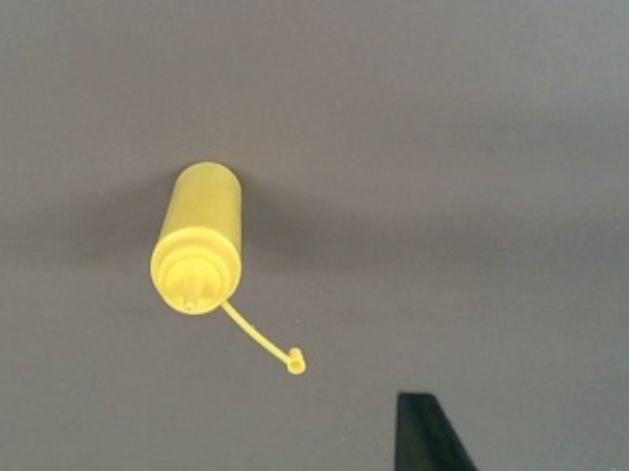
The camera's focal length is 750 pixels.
measured fingertip distance to the yellow squeeze bottle seen at (195, 259): 21.1 cm
